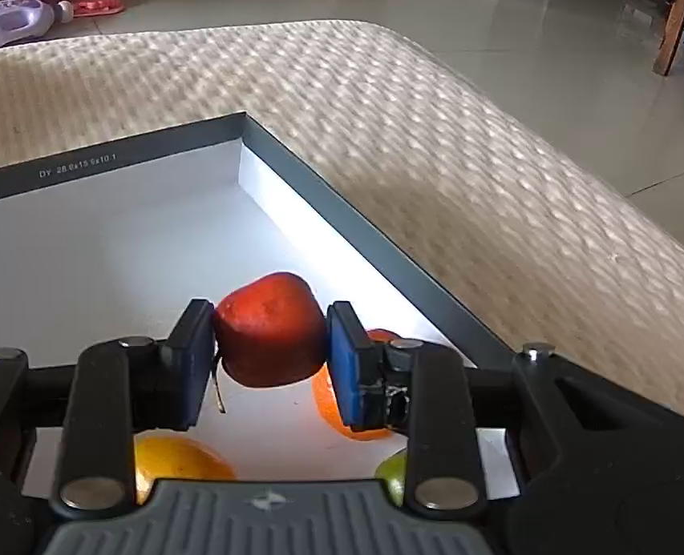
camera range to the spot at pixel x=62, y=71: 37.6 cm
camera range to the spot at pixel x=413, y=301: 24.0 cm
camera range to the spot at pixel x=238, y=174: 31.3 cm
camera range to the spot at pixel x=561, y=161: 41.7 cm
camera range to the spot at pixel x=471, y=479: 6.9 cm
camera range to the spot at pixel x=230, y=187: 31.2 cm
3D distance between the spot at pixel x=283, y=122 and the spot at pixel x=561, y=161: 20.6 cm
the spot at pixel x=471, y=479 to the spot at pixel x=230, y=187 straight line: 26.4 cm
